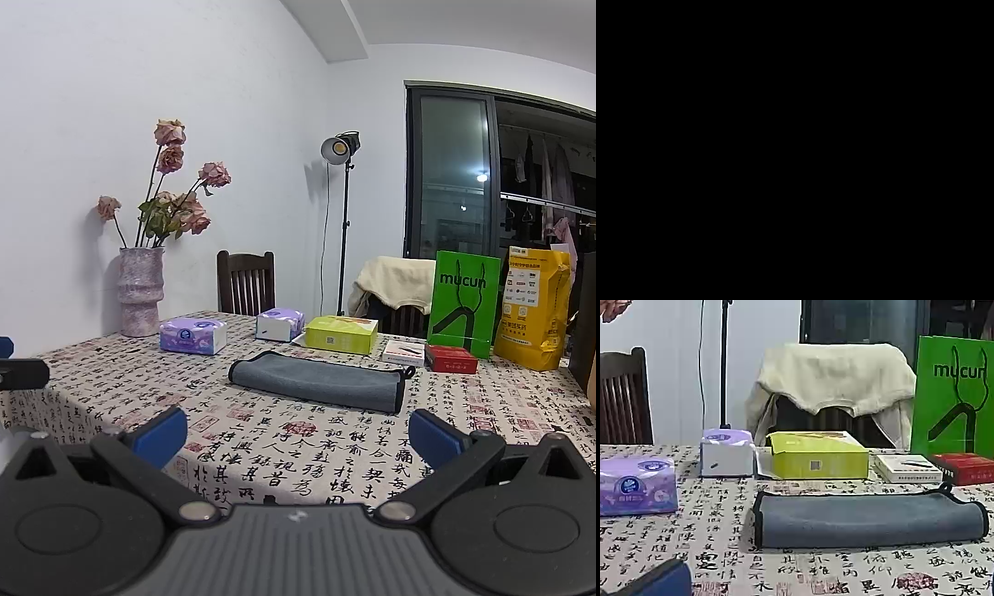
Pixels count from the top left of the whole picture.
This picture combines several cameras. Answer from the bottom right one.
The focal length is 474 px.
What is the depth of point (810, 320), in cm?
240.3
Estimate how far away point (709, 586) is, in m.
0.444
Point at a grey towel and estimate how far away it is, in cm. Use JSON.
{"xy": [868, 520], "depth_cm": 57.9}
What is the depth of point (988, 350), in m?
0.974
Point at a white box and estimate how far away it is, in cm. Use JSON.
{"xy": [727, 453], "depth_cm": 82.1}
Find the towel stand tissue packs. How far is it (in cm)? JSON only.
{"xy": [631, 487], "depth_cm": 59.9}
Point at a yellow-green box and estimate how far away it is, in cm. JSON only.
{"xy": [817, 455], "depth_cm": 83.7}
